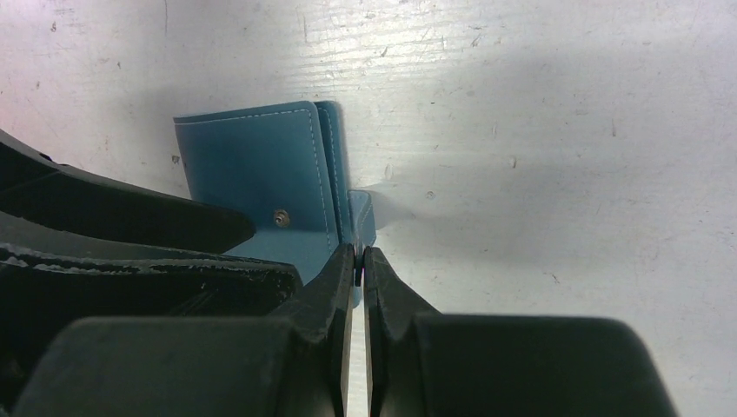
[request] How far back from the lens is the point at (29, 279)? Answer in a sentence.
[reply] The point at (29, 279) lies at roughly 0.086 metres from the camera.
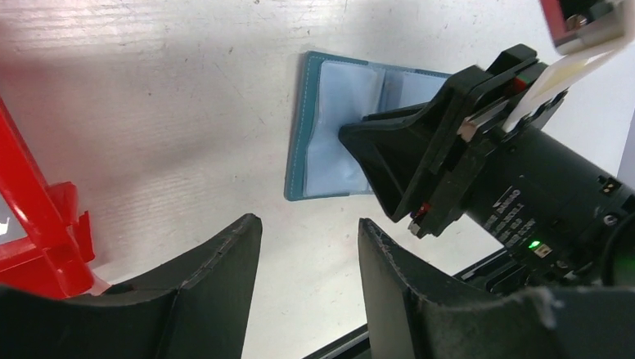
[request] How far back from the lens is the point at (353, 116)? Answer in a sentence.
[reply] The point at (353, 116) lies at roughly 0.268 metres from the camera.
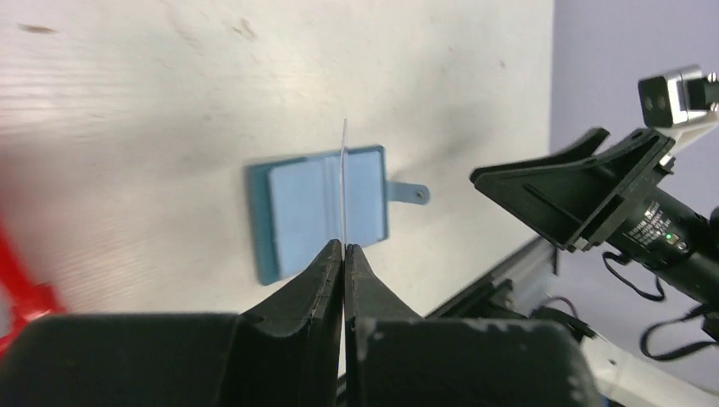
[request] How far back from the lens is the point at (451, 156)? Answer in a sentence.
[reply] The point at (451, 156) lies at roughly 0.483 metres from the camera.
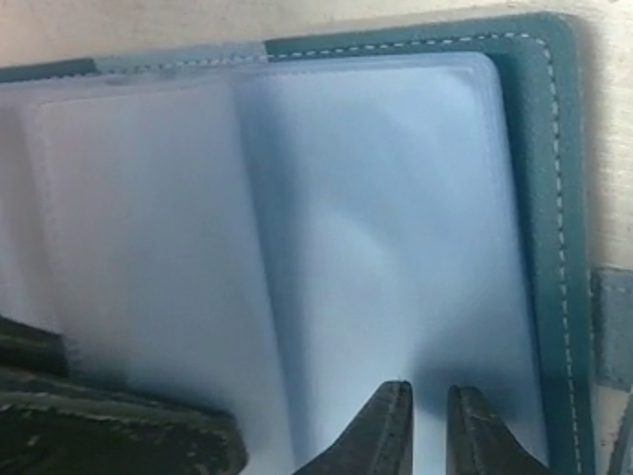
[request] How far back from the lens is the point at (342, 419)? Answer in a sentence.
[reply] The point at (342, 419) lies at roughly 0.162 metres from the camera.
